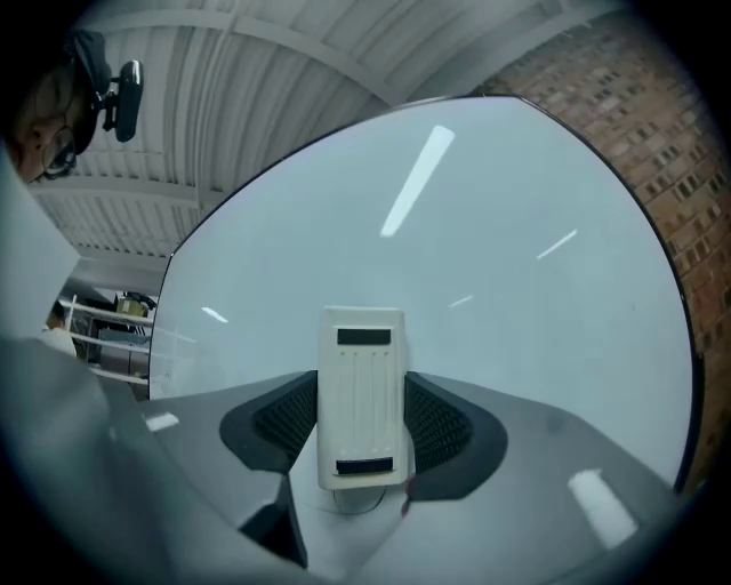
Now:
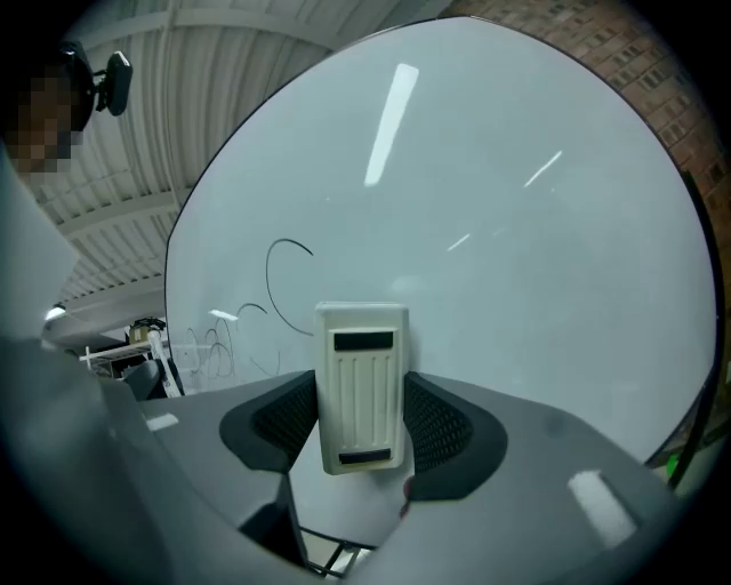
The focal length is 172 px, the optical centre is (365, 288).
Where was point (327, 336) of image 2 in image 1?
moved
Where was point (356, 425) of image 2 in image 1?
moved
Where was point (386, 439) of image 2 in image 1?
moved
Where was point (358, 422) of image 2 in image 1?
moved
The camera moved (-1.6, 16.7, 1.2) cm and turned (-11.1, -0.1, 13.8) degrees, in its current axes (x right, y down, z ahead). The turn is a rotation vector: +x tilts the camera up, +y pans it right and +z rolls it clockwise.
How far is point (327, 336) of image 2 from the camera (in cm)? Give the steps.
Same point in image 1: it moved, so can't triangulate
Depth ≈ 9.5 cm
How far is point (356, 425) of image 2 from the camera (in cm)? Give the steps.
Same point in image 1: it moved, so can't triangulate
Depth ≈ 9.1 cm
